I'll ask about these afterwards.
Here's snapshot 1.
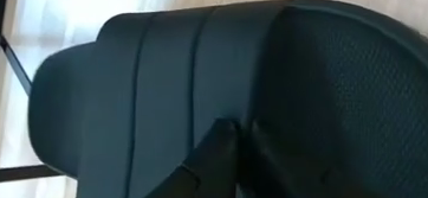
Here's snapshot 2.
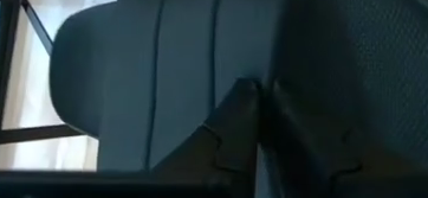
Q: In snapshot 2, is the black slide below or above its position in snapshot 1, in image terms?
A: above
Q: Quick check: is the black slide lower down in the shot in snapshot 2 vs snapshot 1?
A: no
